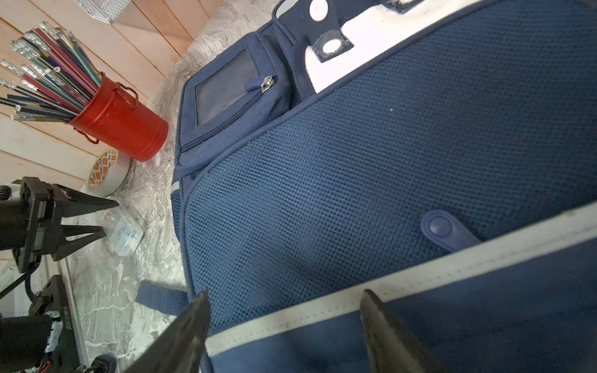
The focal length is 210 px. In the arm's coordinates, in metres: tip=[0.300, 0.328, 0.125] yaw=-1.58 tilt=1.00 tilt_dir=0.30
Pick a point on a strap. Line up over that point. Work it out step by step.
Strap: pixel (164, 299)
Going straight down, the gripper lands at: (294, 300)
Gap right in the picture ≈ -0.205 m
Gap up in the picture ≈ -0.002 m
Picture right, in the arm's axes = (cos(yaw), sin(yaw)) = (cos(-1.58), sin(-1.58)) = (-0.009, -1.000)
Picture up, in the arm's axes = (-sin(yaw), cos(yaw)) = (1.000, -0.009)
Move = gap right · picture right + gap up · picture up = -0.205 · (-0.009, -1.000) + (-0.002) · (1.000, -0.009) = (0.000, 0.205) m
Goal = tip + move = (0.300, 0.328) + (0.000, 0.205) = (0.300, 0.533) m
Distance to move = √(0.000² + 0.205²) = 0.205 m
Already lined up (within 0.02 m)? 0.205 ≥ 0.02, so no
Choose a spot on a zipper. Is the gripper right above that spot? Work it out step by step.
Zipper: pixel (270, 80)
Going straight down, the gripper lands at: (294, 300)
Gap right in the picture ≈ -0.014 m
Gap up in the picture ≈ 0.153 m
Picture right, in the arm's axes = (cos(yaw), sin(yaw)) = (cos(-1.58), sin(-1.58)) = (-0.009, -1.000)
Picture up, in the arm's axes = (-sin(yaw), cos(yaw)) = (1.000, -0.009)
Move = gap right · picture right + gap up · picture up = -0.014 · (-0.009, -1.000) + 0.153 · (1.000, -0.009) = (0.153, 0.013) m
Goal = tip + move = (0.300, 0.328) + (0.153, 0.013) = (0.453, 0.341) m
Distance to move = √(0.153² + 0.013²) = 0.154 m
Lined up (within 0.02 m)? 0.154 ≥ 0.02, so no
